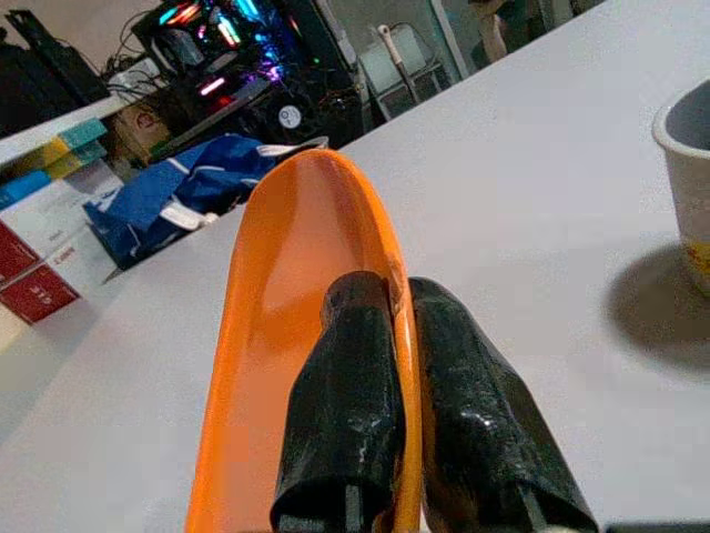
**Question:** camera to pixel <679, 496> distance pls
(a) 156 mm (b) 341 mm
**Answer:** (a) 156 mm

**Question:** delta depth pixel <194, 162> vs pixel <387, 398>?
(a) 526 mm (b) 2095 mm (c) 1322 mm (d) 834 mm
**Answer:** (d) 834 mm

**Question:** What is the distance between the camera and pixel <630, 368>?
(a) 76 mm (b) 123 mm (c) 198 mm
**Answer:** (c) 198 mm

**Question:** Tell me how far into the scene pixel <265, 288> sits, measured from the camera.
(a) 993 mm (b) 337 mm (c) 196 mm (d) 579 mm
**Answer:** (c) 196 mm

